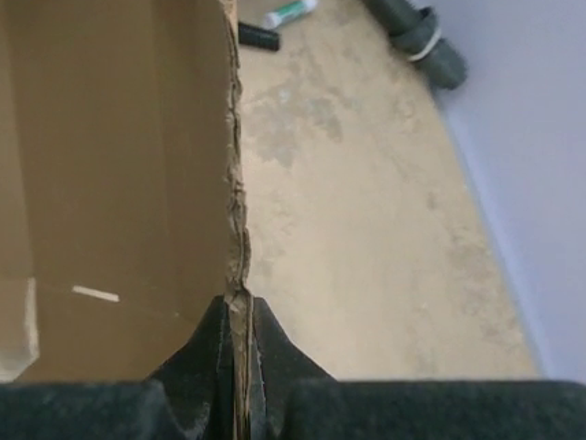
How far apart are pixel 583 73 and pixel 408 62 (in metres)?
0.221

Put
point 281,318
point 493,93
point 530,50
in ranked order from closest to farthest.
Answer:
1. point 281,318
2. point 530,50
3. point 493,93

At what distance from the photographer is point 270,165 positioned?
66.5cm

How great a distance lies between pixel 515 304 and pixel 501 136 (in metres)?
0.222

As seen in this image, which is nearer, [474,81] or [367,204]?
[367,204]

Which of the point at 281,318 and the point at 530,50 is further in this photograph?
the point at 530,50

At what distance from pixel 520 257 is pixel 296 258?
345 millimetres

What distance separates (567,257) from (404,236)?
211 millimetres

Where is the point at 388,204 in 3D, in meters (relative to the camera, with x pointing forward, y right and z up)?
(0.739, 0.114, 0.019)

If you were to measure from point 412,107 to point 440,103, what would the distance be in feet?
0.186

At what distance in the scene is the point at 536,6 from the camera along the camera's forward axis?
72.8 cm

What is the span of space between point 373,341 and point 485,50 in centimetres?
41.4

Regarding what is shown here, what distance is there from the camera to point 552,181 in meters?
0.763

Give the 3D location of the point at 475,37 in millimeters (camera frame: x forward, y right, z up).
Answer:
(802, 244, 245)

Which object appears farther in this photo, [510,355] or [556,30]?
[510,355]

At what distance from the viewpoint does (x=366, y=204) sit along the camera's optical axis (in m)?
0.720

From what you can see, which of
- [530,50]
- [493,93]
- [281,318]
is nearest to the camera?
[281,318]

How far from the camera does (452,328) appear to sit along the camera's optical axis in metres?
0.740

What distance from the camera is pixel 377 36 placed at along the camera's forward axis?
0.808 meters

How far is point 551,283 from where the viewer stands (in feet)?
2.616

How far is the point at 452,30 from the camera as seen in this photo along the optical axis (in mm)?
827

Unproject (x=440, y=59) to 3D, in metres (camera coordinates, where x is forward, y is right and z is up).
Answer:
(0.790, 0.193, 0.213)

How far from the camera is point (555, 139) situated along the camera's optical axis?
74.8cm
